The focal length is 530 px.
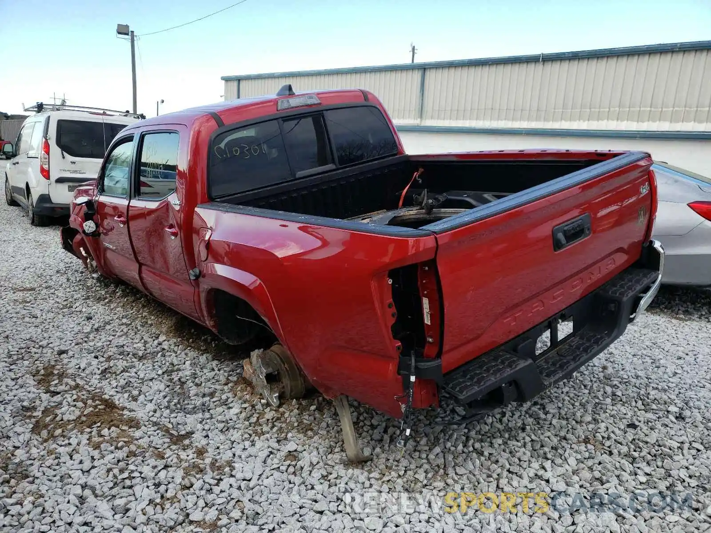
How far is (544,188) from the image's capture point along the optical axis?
8.26ft

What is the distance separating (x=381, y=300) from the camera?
2.18 metres

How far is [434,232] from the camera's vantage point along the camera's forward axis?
2.08 metres

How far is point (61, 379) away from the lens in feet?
12.5

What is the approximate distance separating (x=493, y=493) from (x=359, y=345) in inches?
41.3

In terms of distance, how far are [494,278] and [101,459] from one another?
7.67 ft

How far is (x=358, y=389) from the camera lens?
2445mm

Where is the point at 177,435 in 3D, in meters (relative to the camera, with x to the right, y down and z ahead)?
(-1.07, 1.01, 3.16)

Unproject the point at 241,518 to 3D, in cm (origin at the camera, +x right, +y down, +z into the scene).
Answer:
(-54, 119, 249)

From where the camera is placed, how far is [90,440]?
308cm

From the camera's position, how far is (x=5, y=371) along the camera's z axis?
3902 mm

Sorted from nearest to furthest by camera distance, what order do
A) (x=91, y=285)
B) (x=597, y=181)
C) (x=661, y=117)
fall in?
(x=597, y=181) → (x=91, y=285) → (x=661, y=117)

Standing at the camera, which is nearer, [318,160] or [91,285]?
[318,160]

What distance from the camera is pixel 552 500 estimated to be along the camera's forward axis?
2.52 metres

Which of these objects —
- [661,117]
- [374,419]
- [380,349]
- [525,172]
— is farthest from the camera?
[661,117]

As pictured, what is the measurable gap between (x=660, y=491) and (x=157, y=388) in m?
3.10

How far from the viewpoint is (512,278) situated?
93.9 inches

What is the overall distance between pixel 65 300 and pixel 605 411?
517 cm

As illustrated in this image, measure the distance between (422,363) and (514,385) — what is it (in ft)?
1.66

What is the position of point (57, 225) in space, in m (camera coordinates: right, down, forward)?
(-5.62, -0.77, 9.90)

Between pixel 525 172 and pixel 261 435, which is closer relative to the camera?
pixel 261 435

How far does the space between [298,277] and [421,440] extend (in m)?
1.27

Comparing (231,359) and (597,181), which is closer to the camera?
(597,181)
